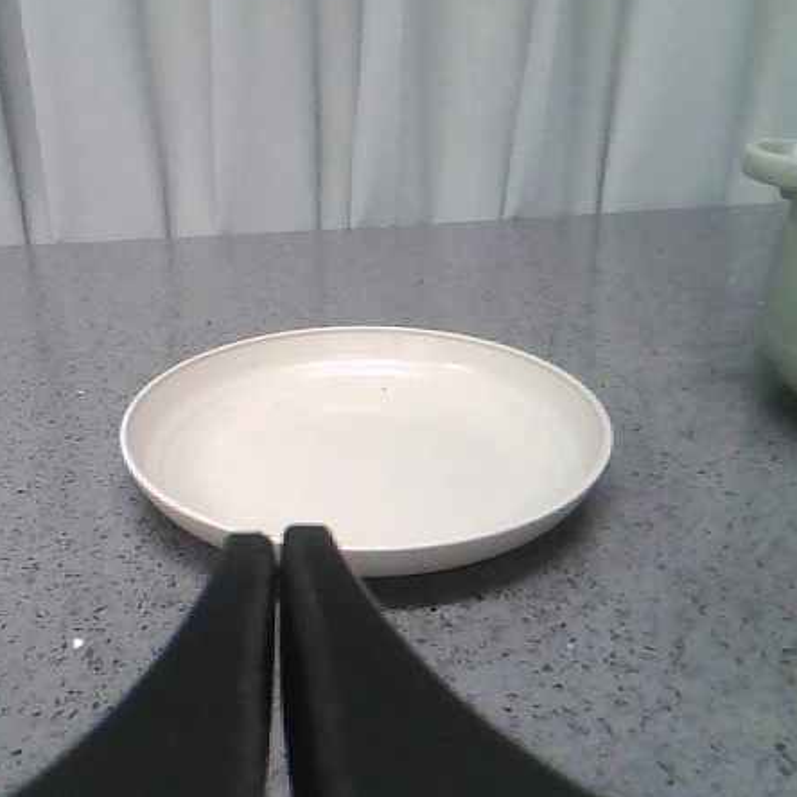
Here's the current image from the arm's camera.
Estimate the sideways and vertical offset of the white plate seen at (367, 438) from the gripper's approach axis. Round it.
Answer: 5 centimeters right; 10 centimeters down
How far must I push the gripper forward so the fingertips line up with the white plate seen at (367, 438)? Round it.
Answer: 25 centimeters
